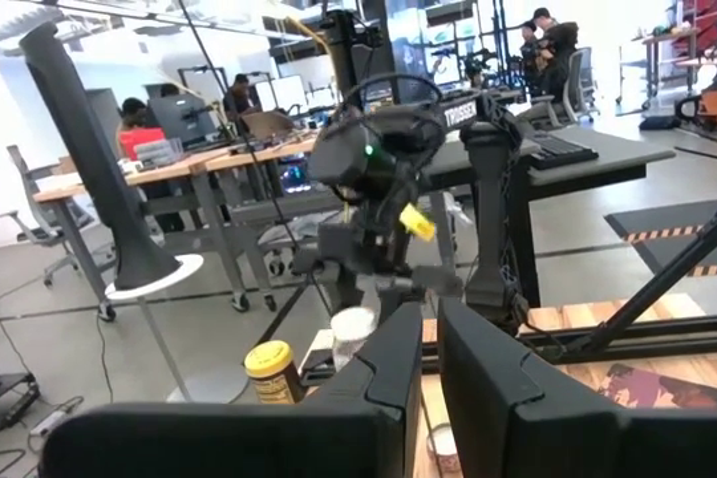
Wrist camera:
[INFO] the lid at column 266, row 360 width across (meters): 0.049
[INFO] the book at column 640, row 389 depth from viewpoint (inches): 24.8
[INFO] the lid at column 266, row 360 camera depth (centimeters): 45.2
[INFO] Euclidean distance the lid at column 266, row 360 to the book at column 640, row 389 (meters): 0.537
